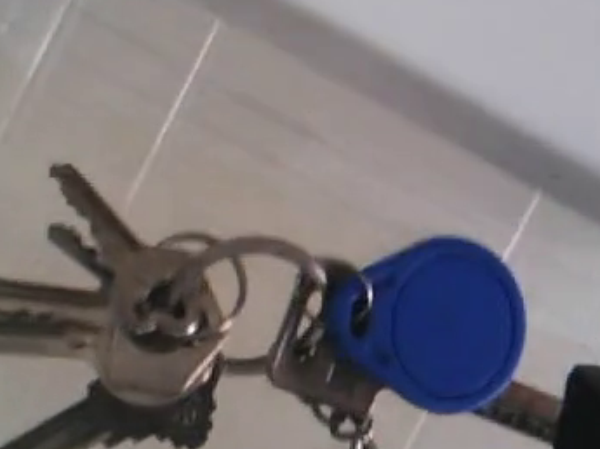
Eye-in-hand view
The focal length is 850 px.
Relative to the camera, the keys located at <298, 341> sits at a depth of 15.3 centimetres.
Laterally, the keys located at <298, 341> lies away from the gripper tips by 0.3 centimetres to the right.
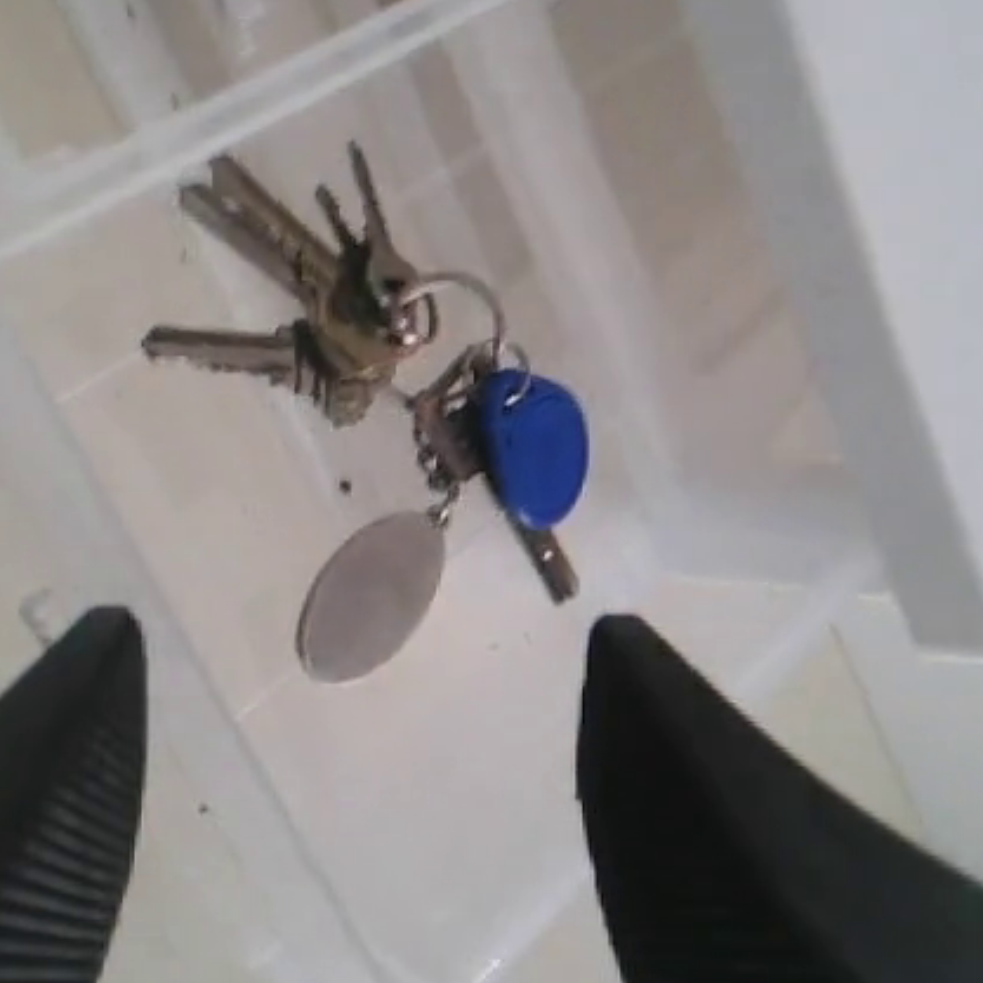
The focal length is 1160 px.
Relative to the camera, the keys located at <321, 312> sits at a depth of 22.1 centimetres.
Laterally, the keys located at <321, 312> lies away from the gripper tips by 1.1 centimetres to the left.
